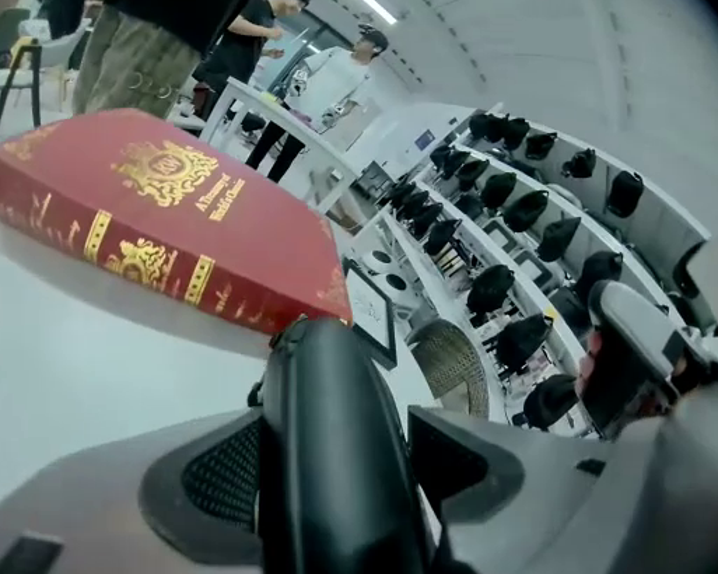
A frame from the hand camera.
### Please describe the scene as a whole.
A wide-angle, tilted view shows a bright indoor room with a white table in the foreground, on which a thick, ornate red volume rests near a dark gripper. Several people are standing in the background on the left. On the right, long rows of white desks or partitions hold many dark, bag-like objects.

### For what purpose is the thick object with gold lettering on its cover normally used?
Reading, or display as decoration

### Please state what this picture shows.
The picture shows a red book with gold decoration lying on a white table in front of a gripper, with people and rows of black-covered items in the room behind it.

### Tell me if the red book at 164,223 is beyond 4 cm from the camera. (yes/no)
yes

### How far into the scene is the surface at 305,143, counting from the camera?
roughly 94.0 cm

